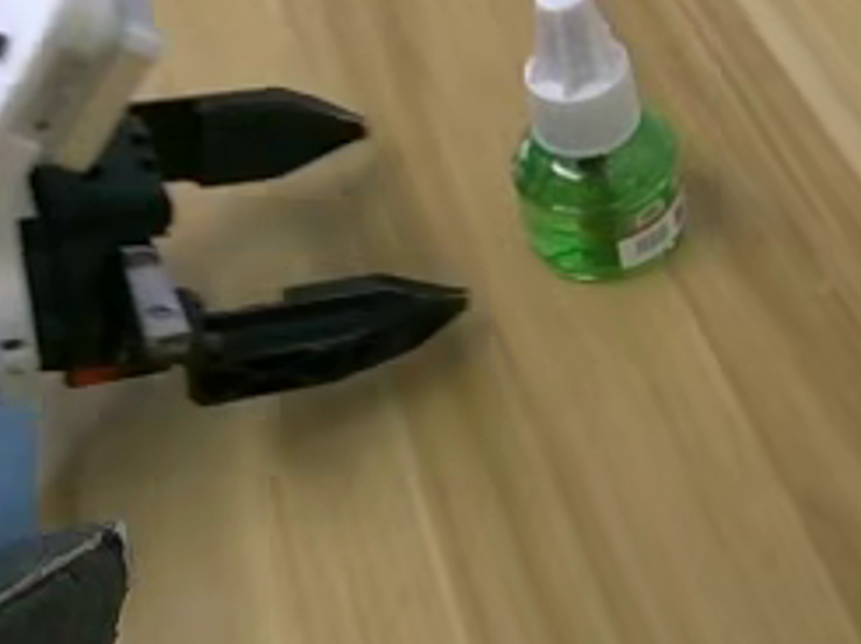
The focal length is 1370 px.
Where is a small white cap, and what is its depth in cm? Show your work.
Location: (579, 78)
Opposite edges: (525, 74), (629, 59)
Size in the image = √((629 - 525)² + (74 - 59)²) = 105 px
Actual size ≈ 2.8 cm
Depth = focal length × actual size / size in the image = 1370 × 2.8 / 105 = 36.5 cm
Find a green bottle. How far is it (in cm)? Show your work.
Location: (596, 173)
Opposite edges: (527, 135), (655, 119)
Size in the image = √((655 - 527)² + (135 - 119)²) = 129 px
Actual size ≈ 3.6 cm
Depth = focal length × actual size / size in the image = 1370 × 3.6 / 129 = 38.2 cm
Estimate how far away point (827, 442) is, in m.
0.341
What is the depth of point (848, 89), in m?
0.415
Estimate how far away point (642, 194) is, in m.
0.377
